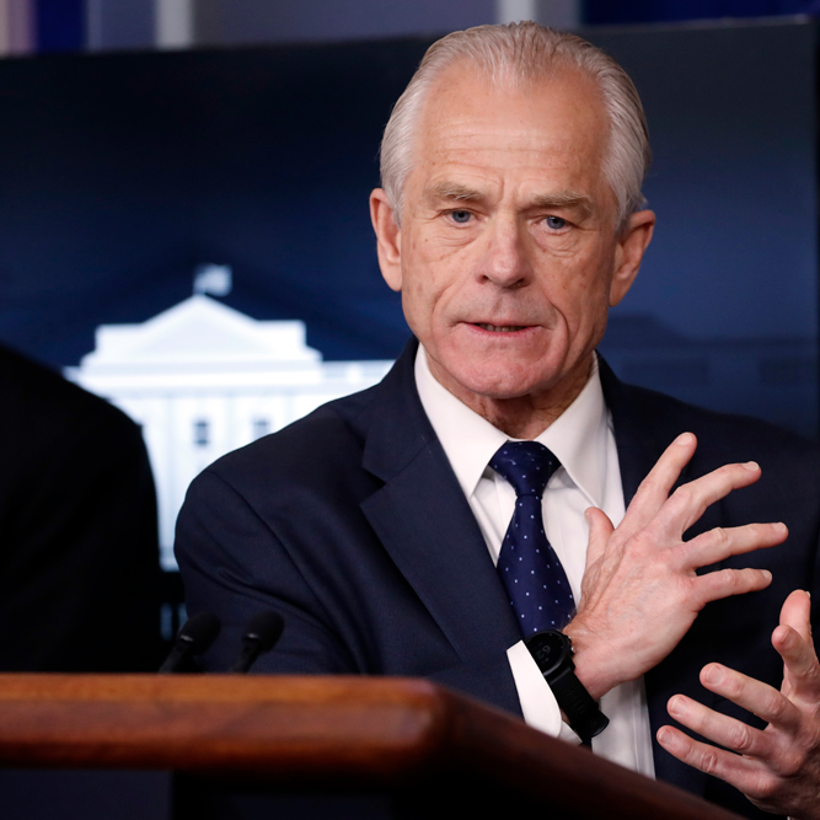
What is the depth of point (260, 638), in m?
2.452
